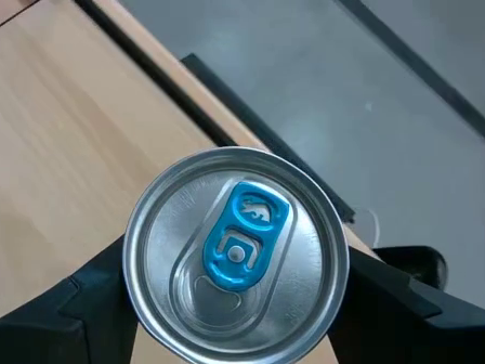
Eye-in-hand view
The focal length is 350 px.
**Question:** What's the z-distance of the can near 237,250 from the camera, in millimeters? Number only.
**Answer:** 78

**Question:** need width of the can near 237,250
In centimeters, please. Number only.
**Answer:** 5.0

